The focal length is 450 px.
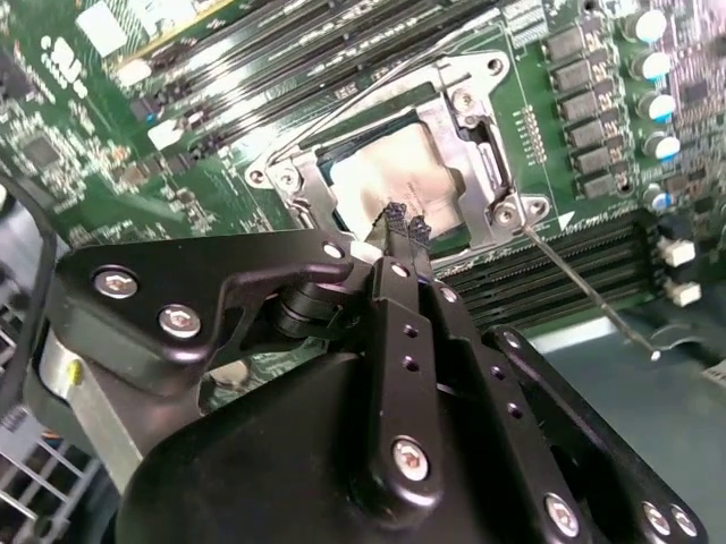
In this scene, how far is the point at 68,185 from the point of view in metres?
0.18

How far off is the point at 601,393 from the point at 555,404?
0.298 feet

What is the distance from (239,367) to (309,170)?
11.0cm

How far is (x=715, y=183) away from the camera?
16.5 cm

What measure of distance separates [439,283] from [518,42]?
0.09 metres

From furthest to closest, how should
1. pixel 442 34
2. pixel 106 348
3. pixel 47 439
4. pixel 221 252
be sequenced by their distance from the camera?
pixel 47 439
pixel 442 34
pixel 221 252
pixel 106 348

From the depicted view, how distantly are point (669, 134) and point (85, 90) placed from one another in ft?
0.69

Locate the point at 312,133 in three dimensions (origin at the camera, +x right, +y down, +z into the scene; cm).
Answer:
(-1.7, -4.9, 16.2)

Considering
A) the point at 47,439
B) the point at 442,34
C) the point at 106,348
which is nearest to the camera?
the point at 106,348

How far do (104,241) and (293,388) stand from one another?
16.1cm

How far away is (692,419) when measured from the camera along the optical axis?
152 mm

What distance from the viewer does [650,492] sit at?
8.3cm

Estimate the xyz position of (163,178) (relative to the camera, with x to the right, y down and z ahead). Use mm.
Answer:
(-78, -36, 179)

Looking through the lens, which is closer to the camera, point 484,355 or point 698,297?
point 484,355

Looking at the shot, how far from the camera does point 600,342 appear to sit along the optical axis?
7.60 inches

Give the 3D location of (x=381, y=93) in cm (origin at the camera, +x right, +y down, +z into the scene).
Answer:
(0.7, -6.1, 15.4)

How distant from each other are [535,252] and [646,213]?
4.1cm

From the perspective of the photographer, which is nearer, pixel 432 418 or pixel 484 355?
pixel 432 418

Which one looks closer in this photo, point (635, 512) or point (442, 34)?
point (635, 512)

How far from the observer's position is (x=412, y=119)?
6.10 inches

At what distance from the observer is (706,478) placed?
137 mm

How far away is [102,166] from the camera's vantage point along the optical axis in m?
0.18

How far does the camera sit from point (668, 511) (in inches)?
3.14
